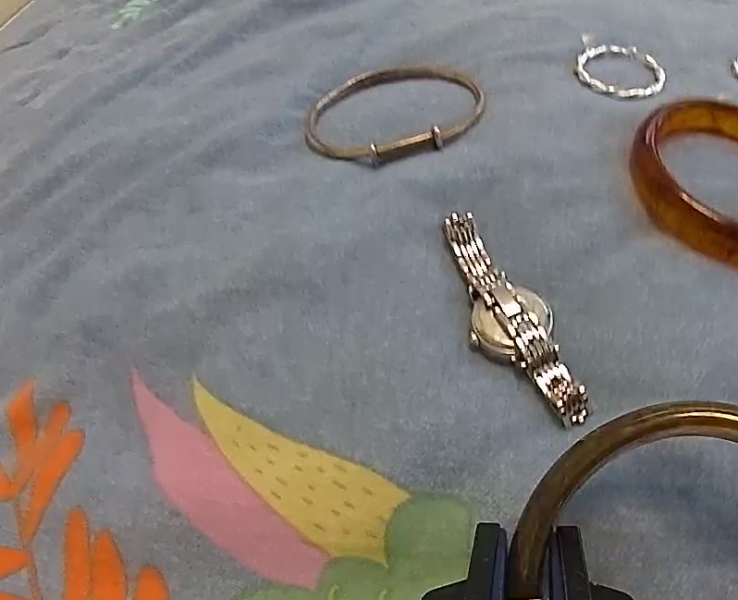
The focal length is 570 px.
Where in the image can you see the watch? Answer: <515, 320>
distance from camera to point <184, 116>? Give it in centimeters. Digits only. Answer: 24.2
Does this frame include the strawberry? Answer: no
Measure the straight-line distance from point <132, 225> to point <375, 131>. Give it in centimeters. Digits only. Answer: 9.7
